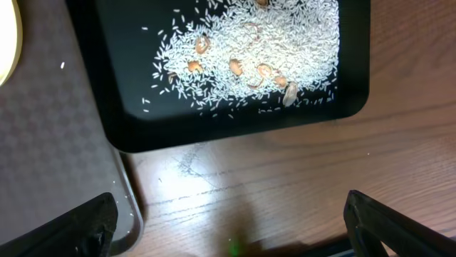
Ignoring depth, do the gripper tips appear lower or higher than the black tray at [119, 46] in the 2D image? lower
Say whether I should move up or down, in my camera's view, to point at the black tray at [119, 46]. up
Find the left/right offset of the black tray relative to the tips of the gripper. left 113 millimetres
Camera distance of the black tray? about 242 millimetres
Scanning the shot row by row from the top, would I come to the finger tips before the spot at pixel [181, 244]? yes
